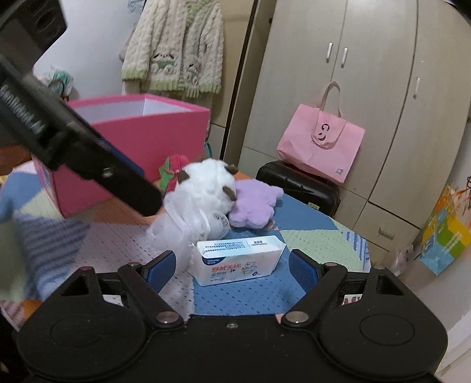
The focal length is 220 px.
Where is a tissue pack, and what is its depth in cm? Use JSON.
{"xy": [235, 259], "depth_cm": 18.7}
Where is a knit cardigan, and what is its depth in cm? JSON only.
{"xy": [174, 47], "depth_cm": 84.9}
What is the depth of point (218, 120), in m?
1.314
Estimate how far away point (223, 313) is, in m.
0.176
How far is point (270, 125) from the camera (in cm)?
103.6
